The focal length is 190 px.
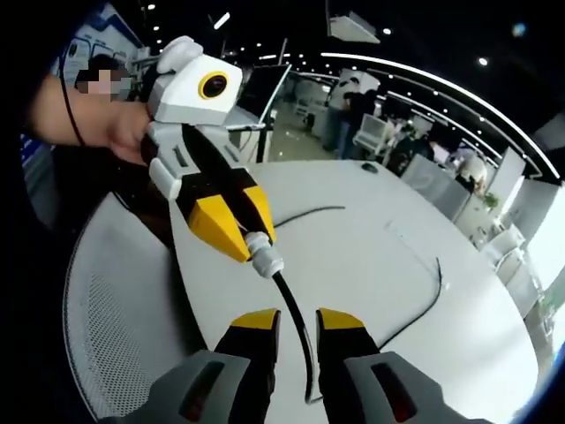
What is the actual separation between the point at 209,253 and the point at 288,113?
4.824m

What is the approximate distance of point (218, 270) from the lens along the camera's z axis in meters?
0.316

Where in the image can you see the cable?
(293, 310)

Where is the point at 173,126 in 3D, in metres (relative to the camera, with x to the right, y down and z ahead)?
(-0.100, -0.079, 0.122)

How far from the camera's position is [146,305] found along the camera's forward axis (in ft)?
0.653

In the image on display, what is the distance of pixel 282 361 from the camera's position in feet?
0.720

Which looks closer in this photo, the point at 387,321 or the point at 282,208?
the point at 387,321

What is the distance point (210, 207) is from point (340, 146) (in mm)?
3349

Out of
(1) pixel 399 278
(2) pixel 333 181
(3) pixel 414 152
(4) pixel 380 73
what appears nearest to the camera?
(1) pixel 399 278

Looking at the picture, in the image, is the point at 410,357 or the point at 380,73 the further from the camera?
the point at 380,73

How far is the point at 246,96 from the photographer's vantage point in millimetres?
659

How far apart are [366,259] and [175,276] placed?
427 millimetres

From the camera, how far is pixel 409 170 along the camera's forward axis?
3.222 ft

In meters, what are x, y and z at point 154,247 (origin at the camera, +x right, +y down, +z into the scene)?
(-0.265, 0.055, 0.289)

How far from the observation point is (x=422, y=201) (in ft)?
2.822

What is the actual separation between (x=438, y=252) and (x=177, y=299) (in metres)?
0.793

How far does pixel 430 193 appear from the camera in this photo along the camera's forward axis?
89.9 cm

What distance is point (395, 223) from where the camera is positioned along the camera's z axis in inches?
23.29
